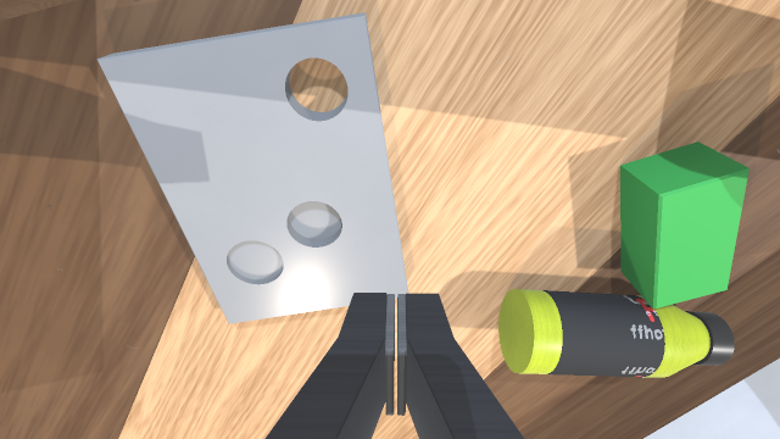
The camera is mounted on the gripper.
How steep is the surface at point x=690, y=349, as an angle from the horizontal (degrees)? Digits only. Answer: 35
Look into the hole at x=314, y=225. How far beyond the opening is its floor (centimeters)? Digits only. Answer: 0.7
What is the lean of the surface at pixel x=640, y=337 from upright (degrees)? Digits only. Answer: 46
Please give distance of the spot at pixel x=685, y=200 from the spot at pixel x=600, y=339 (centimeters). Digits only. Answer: 7.8
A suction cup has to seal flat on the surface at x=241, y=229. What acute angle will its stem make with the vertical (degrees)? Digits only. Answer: 0
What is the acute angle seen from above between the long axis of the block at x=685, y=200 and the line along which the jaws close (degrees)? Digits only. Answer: 73
